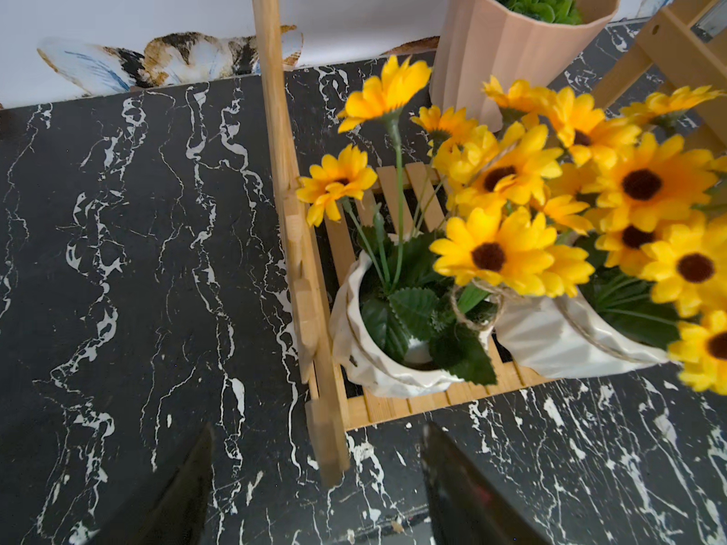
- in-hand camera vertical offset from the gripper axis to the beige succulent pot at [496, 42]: Up 130mm.
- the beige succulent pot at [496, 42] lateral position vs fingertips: Right 152mm.
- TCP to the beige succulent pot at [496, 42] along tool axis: 250mm.
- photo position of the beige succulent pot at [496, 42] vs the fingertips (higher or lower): Higher.
